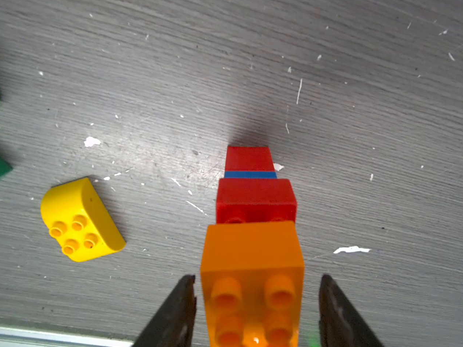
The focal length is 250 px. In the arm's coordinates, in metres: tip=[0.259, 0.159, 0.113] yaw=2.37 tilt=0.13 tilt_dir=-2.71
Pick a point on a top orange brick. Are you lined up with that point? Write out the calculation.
Top orange brick: at (252, 259)
Where the gripper would land: (262, 286)
Error right in the picture ~ -0.004 m
Error up in the picture ~ 0.026 m
Picture right, in the arm's axes = (cos(yaw), sin(yaw)) = (cos(2.37), sin(2.37)) = (-0.717, 0.697)
Picture up, in the arm's axes = (-sin(yaw), cos(yaw)) = (-0.697, -0.717)
Move = error right * picture right + error up * picture up = -0.004 * (-0.717, 0.697) + 0.026 * (-0.697, -0.717) = (-0.015, -0.021) m
Goal = tip + move = (0.259, 0.159) + (-0.015, -0.021) = (0.244, 0.138) m
Distance to move = sqrt((-0.015)**2 + (-0.021)**2) = 0.026 m
Lined up (within 0.02 m)? 0.026 >= 0.02, so no
